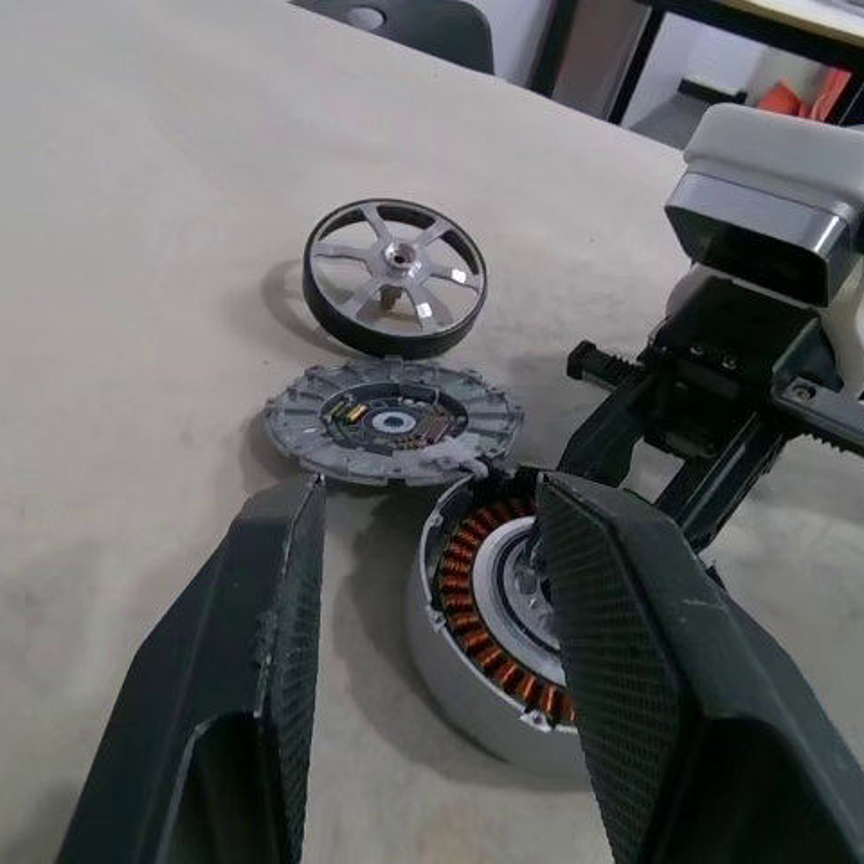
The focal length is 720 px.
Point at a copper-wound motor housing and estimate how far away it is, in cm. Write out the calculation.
Position in the image: (481, 621)
Opposite edges: (459, 485), (507, 759)
Apparent span = √((507 − 459)² + (759 − 485)²) = 278 px
Physical span ≈ 7.6 cm
Depth = focal length × physical span ÷ apparent span = 720 × 7.6 ÷ 278 = 19.7 cm
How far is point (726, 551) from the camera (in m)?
0.251
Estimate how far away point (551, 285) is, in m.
0.370
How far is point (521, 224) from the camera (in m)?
0.422
